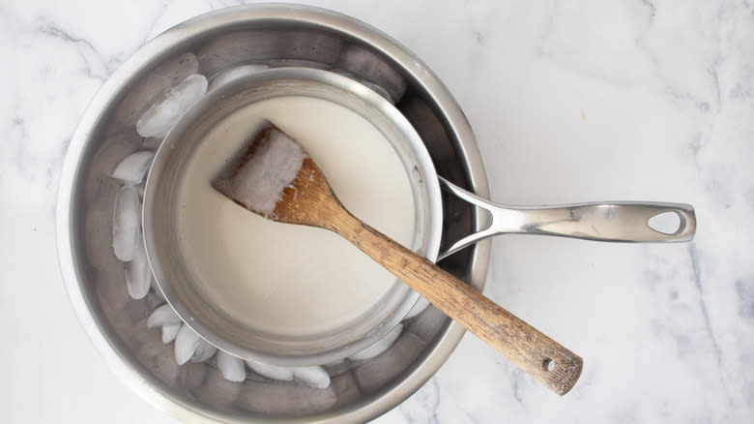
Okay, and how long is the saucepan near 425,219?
0.393 meters end to end.
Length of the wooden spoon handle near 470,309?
Probably 0.170 meters.
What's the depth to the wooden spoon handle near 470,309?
Looks like 0.377 meters.
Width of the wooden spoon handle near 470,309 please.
0.021 meters, roughly.
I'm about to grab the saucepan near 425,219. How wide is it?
About 0.196 meters, judging by the image.
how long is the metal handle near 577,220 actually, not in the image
0.167 meters or so.
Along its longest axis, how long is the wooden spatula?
Best guess, 0.269 meters.
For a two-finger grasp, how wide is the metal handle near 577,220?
The metal handle near 577,220: about 0.021 meters.
